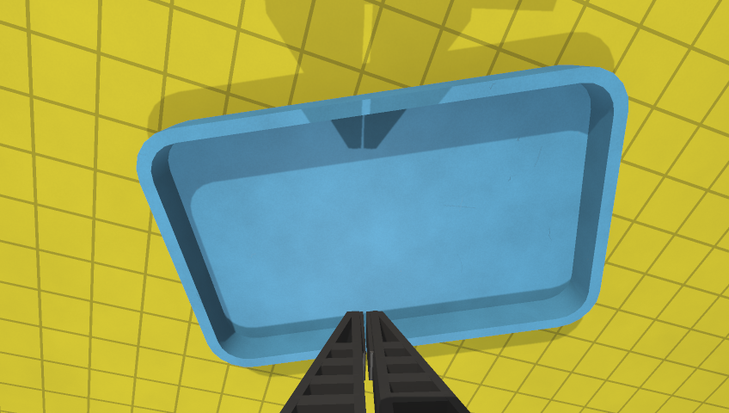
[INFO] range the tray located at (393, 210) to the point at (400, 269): 39 millimetres
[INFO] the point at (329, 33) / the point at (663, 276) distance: 244 millimetres
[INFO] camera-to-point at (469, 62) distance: 170 millimetres
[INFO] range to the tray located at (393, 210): 196 millimetres
